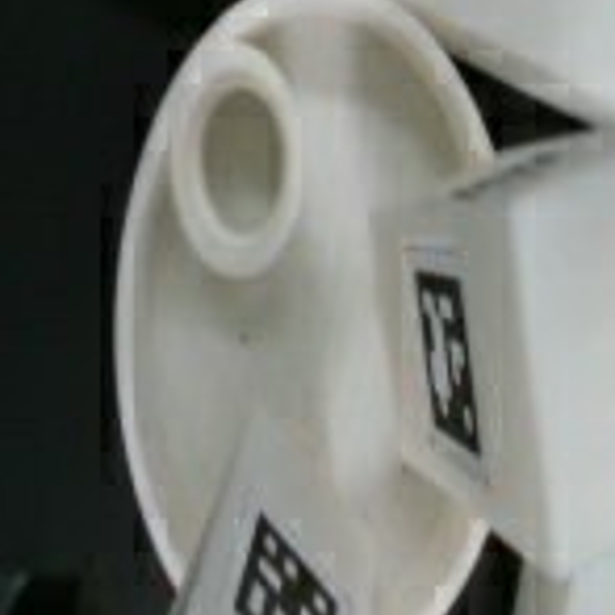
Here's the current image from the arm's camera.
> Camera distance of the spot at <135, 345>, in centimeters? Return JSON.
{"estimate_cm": 16.4}
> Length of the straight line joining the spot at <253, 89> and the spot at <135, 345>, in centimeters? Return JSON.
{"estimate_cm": 4.5}
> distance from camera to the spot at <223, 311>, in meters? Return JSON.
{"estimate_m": 0.181}
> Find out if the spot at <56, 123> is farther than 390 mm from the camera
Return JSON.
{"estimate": false}
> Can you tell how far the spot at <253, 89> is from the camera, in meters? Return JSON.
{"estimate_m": 0.165}
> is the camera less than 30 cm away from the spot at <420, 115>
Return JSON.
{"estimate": true}
